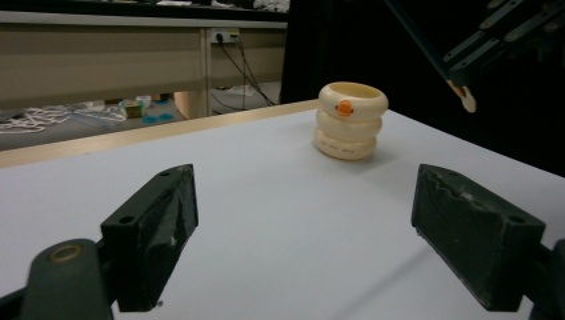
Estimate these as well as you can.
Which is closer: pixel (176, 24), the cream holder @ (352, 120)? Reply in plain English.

Between pixel (176, 24) and the cream holder @ (352, 120), the one that comes first in depth is the cream holder @ (352, 120).

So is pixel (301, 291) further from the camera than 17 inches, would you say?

No

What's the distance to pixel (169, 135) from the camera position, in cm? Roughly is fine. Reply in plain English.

The range from the camera to pixel (169, 135) is 52 centimetres.

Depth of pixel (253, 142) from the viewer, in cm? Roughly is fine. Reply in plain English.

The range from the camera to pixel (253, 142) is 48 centimetres.

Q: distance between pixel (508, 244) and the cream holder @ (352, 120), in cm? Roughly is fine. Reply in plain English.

The real-world distance between pixel (508, 244) and the cream holder @ (352, 120) is approximately 36 centimetres.

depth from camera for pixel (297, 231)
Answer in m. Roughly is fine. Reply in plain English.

Pixel (297, 231) appears at a camera distance of 0.31 metres.

